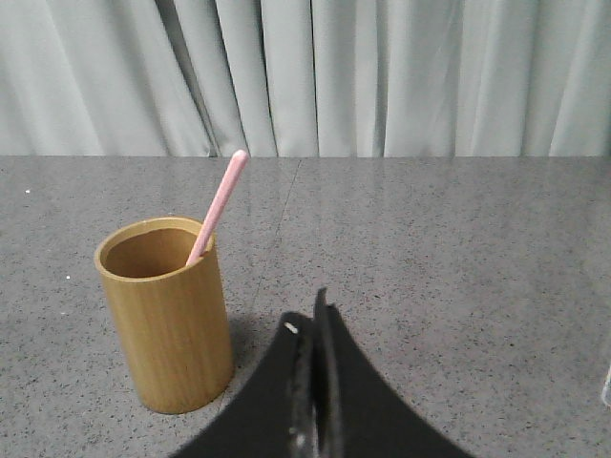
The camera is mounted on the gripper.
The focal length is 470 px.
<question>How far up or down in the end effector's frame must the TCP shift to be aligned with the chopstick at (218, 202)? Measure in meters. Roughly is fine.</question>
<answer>down 0.02 meters</answer>
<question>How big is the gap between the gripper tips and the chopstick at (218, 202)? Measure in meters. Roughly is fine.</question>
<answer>about 0.19 meters</answer>
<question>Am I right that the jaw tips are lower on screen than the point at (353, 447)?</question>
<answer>no</answer>
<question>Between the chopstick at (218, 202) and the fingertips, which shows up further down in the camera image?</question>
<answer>the fingertips</answer>
